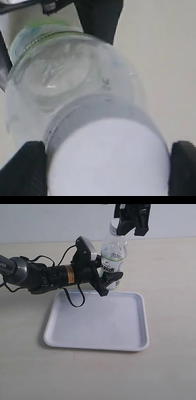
Question: Work out how far the surface at (88, 144) is from the camera's viewpoint.
Answer: roughly 10.7 cm

Question: Report the depth value at the surface at (9, 62).
Answer: roughly 23.3 cm

Question: Farther one, the white bottle cap at (106, 175) or the surface at (109, 36)?
Answer: the surface at (109, 36)

Question: What is the depth value of the surface at (98, 174)?
Answer: roughly 9.6 cm

Question: Please compare the surface at (18, 160) and the surface at (168, 8) and say which is nearer to the camera.
Answer: the surface at (18, 160)

Question: From where this photo was taken, how far away is the surface at (3, 178)?
Answer: roughly 9.2 cm

